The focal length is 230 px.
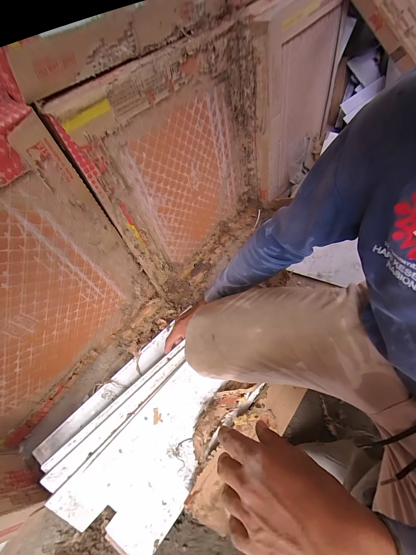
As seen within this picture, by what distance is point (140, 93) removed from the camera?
1.438ft

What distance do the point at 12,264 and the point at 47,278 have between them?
6.5 cm

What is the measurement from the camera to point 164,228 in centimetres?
62.2

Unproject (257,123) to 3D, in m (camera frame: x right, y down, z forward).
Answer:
(0.143, -0.444, 0.676)

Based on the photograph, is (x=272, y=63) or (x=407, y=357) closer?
(x=407, y=357)

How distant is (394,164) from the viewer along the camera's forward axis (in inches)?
7.63

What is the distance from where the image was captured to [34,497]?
0.49 m

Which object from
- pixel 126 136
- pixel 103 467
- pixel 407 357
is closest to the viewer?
pixel 407 357

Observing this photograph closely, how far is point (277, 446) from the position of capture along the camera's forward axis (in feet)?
0.79

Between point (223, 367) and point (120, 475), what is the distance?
1.291 feet

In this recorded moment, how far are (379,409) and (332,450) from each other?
0.988 feet

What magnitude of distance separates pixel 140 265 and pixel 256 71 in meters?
0.57

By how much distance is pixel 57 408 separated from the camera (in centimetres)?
61.0

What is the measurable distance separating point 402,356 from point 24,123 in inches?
22.24

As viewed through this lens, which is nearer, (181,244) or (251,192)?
(181,244)

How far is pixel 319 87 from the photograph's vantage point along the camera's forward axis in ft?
2.66

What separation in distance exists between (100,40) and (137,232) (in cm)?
32.6

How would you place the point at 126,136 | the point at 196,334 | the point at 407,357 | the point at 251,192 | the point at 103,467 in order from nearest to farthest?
the point at 407,357 → the point at 196,334 → the point at 126,136 → the point at 103,467 → the point at 251,192

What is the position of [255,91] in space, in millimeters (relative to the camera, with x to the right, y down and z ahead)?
(127, -496, 623)

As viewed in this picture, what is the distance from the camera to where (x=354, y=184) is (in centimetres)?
22.9

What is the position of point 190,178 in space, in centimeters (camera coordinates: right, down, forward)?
(-4.7, -26.7, 62.8)

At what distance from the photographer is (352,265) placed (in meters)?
0.76

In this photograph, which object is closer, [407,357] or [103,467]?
[407,357]
